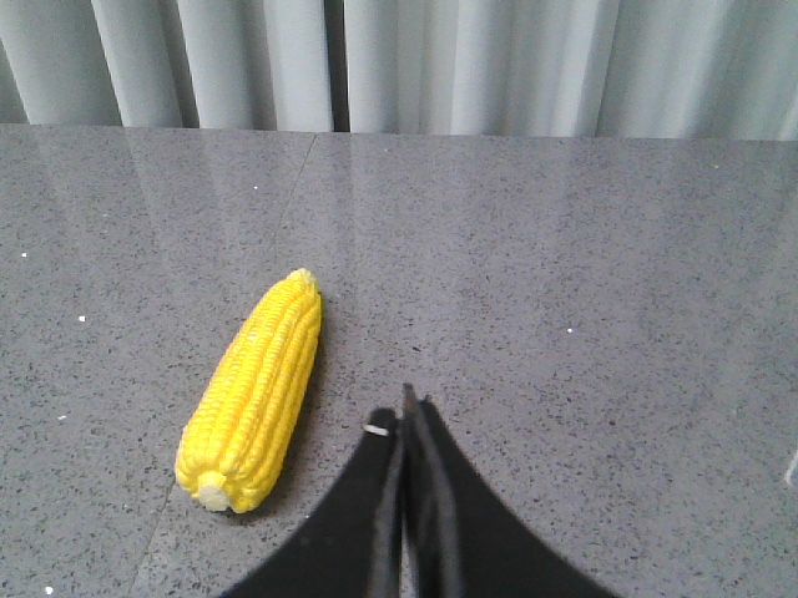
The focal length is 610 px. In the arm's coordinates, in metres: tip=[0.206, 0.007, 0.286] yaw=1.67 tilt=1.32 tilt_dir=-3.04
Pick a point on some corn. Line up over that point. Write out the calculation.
Corn: at (237, 435)
Going straight down, the gripper lands: below the picture
Offset right in the picture ≈ -0.083 m
Offset up in the picture ≈ 0.118 m
Picture right, in the arm's axes = (cos(yaw), sin(yaw)) = (cos(1.67), sin(1.67)) = (-0.099, 0.995)
Picture up, in the arm's axes = (-sin(yaw), cos(yaw)) = (-0.995, -0.099)
Move = offset right × picture right + offset up × picture up = -0.083 × (-0.099, 0.995) + 0.118 × (-0.995, -0.099) = (-0.109, -0.094) m
New position = tip + move = (0.206, 0.007) + (-0.109, -0.094) = (0.097, -0.087) m
Distance to move = √((-0.109)² + (-0.094)²) = 0.144 m
Lined up to begin with (within 0.02 m)? 0.144 ≥ 0.02, so no
